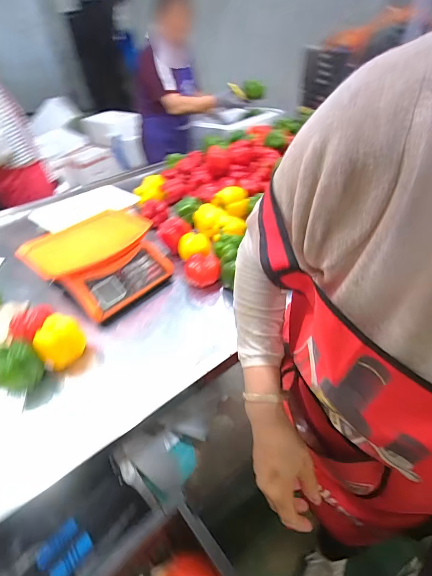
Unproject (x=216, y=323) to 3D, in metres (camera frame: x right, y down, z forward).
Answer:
(0.002, 0.086, 0.782)

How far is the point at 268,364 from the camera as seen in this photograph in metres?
0.390

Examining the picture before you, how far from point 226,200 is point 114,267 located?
1.397ft

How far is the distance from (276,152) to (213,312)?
661mm

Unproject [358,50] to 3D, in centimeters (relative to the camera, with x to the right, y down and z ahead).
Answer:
(63.1, -104.6, 142.8)

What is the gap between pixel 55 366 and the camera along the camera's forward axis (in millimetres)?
648

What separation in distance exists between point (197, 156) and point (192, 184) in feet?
0.617

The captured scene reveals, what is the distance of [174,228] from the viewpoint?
2.946ft

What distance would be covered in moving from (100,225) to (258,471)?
71.5cm

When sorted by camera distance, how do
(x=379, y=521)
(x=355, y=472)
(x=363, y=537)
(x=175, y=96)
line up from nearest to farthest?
1. (x=355, y=472)
2. (x=379, y=521)
3. (x=363, y=537)
4. (x=175, y=96)

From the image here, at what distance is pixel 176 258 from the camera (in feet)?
3.020

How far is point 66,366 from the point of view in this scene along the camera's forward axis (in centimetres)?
66.3

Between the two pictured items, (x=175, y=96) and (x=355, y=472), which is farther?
(x=175, y=96)

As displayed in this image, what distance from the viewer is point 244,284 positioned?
411mm

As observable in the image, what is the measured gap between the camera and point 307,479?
1.251 feet

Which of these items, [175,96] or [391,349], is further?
[175,96]

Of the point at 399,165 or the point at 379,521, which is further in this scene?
the point at 379,521

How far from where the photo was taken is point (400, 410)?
9.16 inches

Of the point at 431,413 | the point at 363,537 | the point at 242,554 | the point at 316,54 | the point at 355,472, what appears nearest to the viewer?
the point at 431,413

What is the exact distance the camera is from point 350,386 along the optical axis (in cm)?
25.8

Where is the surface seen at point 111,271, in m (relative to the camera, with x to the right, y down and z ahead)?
(-0.250, -0.040, 0.775)

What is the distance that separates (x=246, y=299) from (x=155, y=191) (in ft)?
2.879

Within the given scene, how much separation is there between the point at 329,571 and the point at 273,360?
94.0 cm
